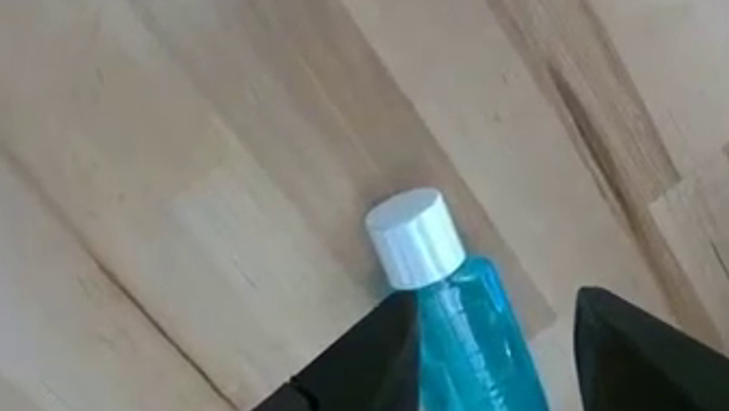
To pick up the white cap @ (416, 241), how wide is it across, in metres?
0.022 m
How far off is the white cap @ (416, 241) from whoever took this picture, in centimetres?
18.8 cm
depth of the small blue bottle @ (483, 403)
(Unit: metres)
0.208 m
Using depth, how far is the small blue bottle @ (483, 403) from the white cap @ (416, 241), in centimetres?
5.6 cm
